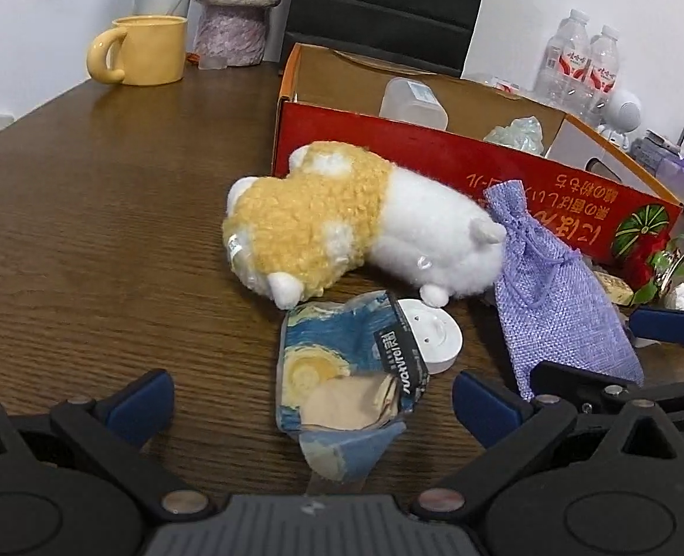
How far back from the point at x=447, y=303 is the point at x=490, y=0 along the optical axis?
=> about 14in
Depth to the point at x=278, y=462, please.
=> about 6in
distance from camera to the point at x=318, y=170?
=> about 8in
